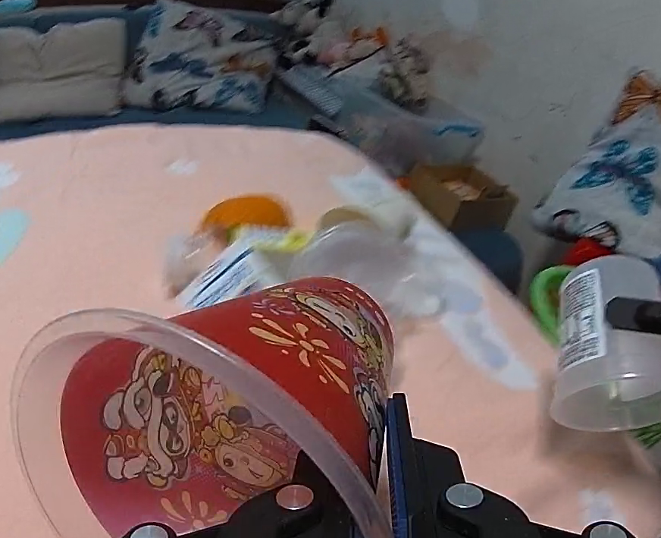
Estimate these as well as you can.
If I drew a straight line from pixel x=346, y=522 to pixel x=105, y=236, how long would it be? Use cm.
39.5 centimeters
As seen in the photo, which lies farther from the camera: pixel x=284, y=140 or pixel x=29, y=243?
Pixel x=284, y=140
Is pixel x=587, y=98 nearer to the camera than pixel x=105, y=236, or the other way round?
Pixel x=105, y=236
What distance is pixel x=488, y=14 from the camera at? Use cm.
128.5 centimeters
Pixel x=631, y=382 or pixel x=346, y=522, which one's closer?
Pixel x=346, y=522
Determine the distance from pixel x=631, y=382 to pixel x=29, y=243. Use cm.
47.5 centimeters
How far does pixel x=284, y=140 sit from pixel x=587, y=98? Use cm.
88.2 centimeters
